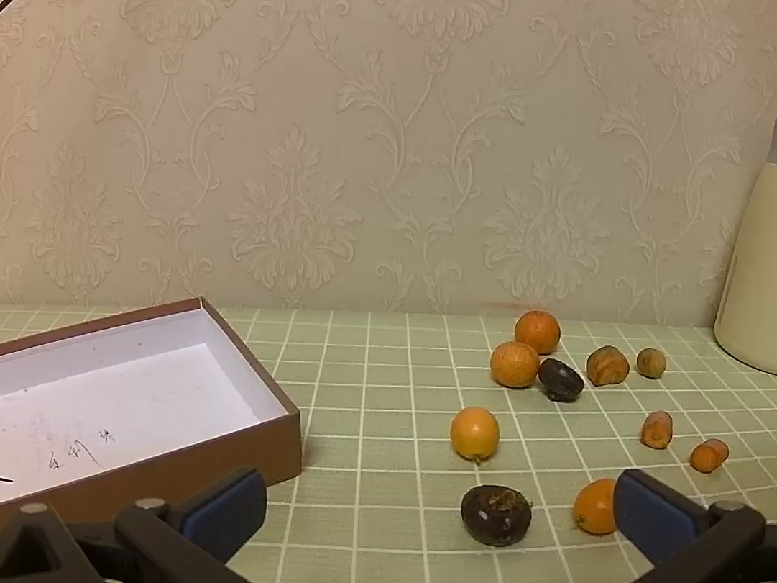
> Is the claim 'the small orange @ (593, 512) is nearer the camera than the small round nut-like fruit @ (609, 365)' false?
no
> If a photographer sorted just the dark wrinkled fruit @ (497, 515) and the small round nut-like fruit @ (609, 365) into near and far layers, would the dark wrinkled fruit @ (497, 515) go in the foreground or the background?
the foreground
